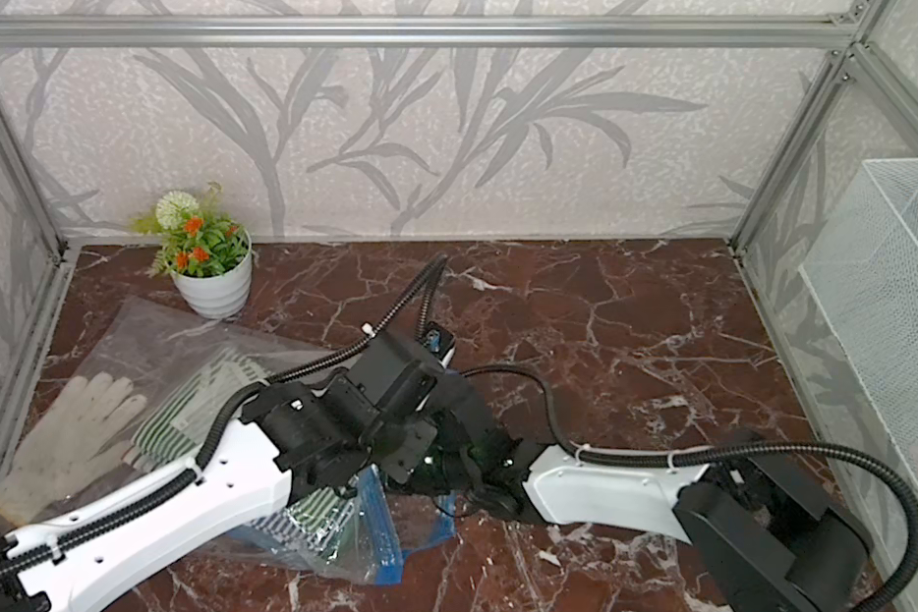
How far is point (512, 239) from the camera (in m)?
1.255
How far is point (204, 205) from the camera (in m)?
1.070
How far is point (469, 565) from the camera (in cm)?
88.7
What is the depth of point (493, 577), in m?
0.877
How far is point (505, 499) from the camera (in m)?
0.686
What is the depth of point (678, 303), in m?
1.155
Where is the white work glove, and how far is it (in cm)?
(89, 411), 101.6 cm
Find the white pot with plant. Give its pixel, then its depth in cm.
(205, 251), 100.4 cm
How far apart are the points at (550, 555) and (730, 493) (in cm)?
39.5
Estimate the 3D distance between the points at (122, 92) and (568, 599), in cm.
90.9
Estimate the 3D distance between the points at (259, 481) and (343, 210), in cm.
78.1
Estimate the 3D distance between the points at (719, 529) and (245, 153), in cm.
87.5
